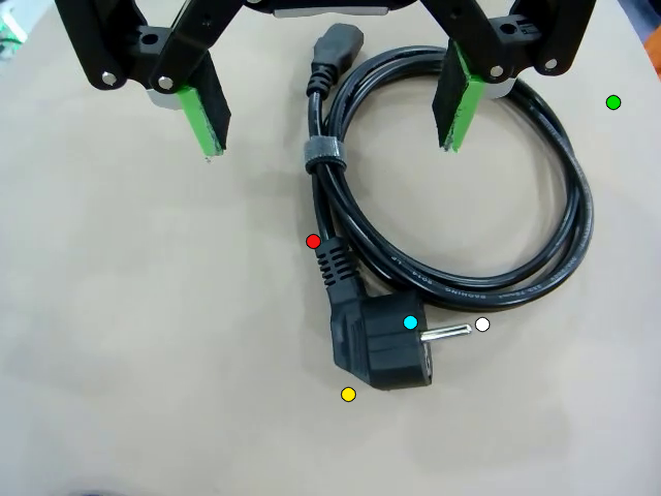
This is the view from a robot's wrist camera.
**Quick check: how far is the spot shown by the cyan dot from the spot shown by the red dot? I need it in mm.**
61

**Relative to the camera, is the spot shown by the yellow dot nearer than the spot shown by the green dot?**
Yep.

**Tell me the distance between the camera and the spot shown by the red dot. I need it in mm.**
169

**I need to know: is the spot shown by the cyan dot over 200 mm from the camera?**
Nope.

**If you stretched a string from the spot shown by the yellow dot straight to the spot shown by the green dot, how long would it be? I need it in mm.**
267

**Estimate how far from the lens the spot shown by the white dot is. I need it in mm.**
159

